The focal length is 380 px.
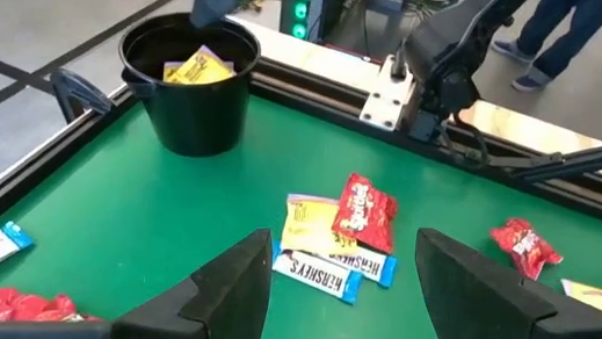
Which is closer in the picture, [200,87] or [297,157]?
[200,87]

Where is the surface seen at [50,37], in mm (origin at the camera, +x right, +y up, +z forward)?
(-1383, 727, 2135)

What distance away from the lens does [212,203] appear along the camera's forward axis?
416 mm

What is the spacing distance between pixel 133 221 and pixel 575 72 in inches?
115.73

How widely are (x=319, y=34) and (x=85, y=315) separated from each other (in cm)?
148.5

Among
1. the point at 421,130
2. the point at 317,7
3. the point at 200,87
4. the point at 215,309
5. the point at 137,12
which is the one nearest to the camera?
the point at 215,309

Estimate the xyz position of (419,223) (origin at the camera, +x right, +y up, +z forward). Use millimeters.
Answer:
(136, -62, 426)

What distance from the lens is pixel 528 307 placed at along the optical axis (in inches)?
2.37

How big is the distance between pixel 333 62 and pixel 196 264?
0.410 metres

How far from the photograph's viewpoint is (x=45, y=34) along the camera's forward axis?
2147 millimetres

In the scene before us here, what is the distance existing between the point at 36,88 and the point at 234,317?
219.1cm

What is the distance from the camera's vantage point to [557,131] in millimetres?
572

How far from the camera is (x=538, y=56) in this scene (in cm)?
239.7

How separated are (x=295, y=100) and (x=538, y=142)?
368 mm

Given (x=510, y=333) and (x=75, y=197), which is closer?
(x=510, y=333)

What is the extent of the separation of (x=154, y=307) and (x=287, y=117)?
0.473 metres

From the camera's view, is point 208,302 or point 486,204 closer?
point 208,302

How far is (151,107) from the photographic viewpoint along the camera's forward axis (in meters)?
0.402

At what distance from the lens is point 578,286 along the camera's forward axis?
1.250 feet

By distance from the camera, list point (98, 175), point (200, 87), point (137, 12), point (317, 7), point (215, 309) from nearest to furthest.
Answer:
point (215, 309) → point (200, 87) → point (98, 175) → point (317, 7) → point (137, 12)

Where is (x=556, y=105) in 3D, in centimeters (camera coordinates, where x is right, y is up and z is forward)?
(149.1, 37.7, 213.9)

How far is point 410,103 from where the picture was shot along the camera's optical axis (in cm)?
50.0

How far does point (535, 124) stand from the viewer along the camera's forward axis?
57.6cm
